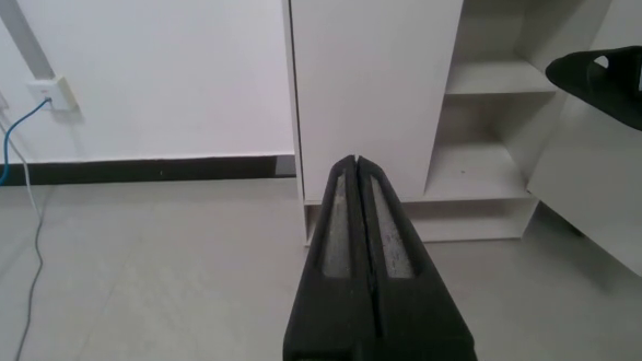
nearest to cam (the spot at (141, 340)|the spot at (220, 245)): The spot at (141, 340)
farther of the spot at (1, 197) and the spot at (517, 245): The spot at (1, 197)
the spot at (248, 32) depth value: 633 mm
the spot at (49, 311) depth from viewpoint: 583 mm
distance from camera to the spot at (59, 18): 609 mm
